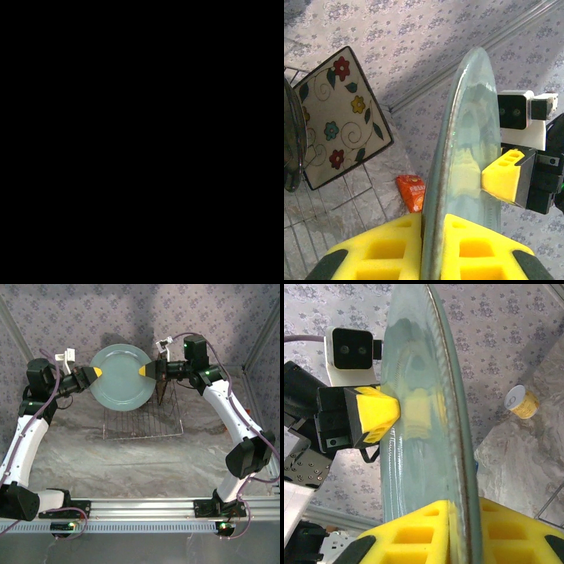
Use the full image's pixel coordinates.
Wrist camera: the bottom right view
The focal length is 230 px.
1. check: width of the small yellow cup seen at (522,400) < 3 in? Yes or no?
no
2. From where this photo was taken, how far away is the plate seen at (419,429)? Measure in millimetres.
Roughly 157 mm.
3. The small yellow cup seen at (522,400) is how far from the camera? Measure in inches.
The camera is 23.5 in from the small yellow cup seen at (522,400).
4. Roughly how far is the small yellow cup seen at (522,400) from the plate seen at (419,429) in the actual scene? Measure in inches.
About 19.2 in.
